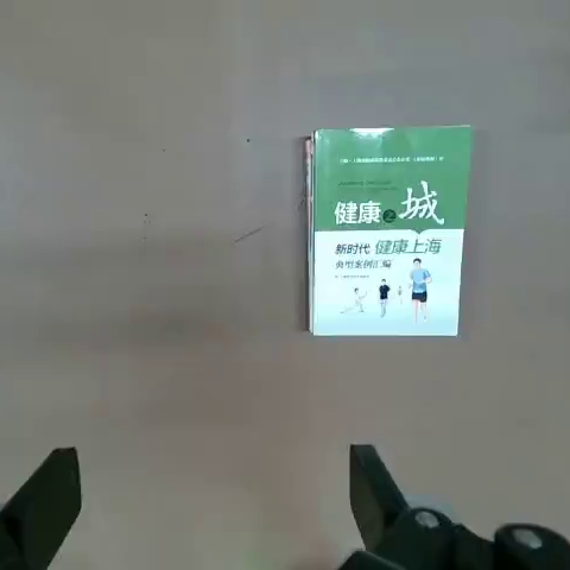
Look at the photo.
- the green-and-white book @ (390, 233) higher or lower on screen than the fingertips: higher
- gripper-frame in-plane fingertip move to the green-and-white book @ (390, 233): right 18 cm, then up 7 cm
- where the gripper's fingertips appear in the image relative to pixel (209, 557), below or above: above
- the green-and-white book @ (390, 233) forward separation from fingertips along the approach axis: 38 cm
